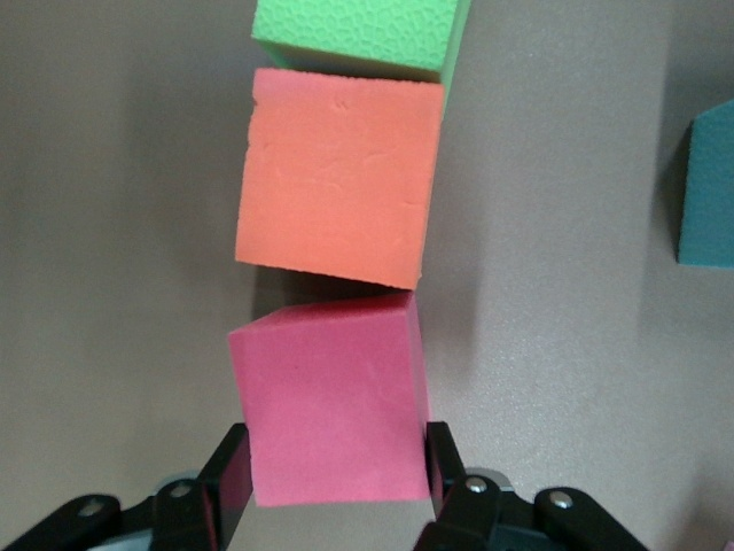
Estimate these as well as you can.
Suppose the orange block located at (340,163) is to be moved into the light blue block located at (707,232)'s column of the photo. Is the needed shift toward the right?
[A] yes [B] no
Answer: A
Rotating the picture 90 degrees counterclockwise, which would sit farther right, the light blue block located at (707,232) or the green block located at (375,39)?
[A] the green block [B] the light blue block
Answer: B
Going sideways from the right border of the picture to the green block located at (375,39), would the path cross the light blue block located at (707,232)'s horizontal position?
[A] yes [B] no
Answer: A
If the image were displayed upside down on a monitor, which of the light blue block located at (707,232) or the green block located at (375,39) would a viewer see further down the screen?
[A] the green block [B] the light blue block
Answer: A
